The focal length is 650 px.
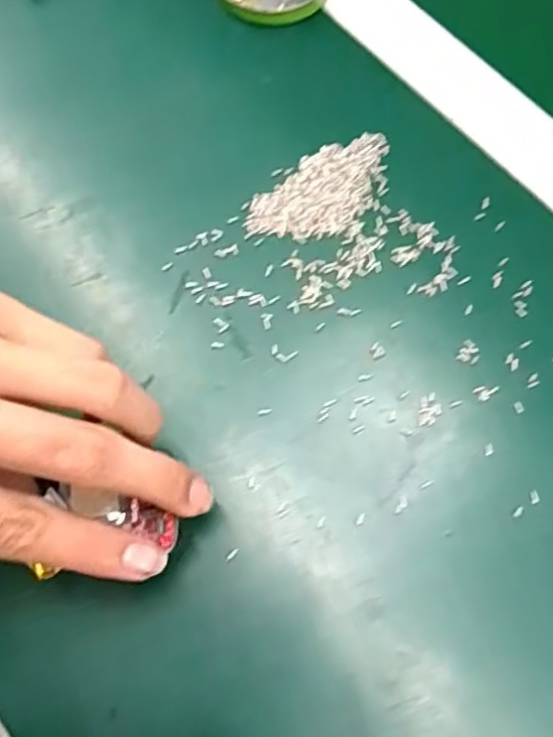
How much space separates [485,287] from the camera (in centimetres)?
27.8

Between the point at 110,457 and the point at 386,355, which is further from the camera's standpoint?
the point at 386,355

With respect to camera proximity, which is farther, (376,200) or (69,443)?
(376,200)

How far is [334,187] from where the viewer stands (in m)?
0.30

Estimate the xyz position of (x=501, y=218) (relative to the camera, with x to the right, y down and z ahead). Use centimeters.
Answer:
(10.4, -7.0, 28.9)

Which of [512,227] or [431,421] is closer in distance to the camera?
[431,421]

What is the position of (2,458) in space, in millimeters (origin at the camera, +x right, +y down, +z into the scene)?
(-74, 24, 190)

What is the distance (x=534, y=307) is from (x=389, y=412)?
8.1 cm

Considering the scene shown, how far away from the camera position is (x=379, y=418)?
10.30 inches

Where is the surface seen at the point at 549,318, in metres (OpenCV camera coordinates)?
(0.118, -0.022, 0.272)

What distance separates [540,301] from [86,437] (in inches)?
7.60

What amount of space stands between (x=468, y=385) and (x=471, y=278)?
0.163 feet

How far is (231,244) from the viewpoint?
0.29 meters

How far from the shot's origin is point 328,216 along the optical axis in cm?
29.2

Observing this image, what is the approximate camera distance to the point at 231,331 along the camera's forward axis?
277mm

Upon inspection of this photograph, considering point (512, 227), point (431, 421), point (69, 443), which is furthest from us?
point (512, 227)

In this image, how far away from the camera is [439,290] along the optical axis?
0.914 ft

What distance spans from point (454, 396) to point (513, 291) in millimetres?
57

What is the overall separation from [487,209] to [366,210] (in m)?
0.06

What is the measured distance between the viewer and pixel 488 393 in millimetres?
263

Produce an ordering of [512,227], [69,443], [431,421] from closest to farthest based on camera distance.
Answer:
[69,443], [431,421], [512,227]

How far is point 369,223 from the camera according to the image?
0.950ft

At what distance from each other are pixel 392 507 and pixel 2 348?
0.15 metres
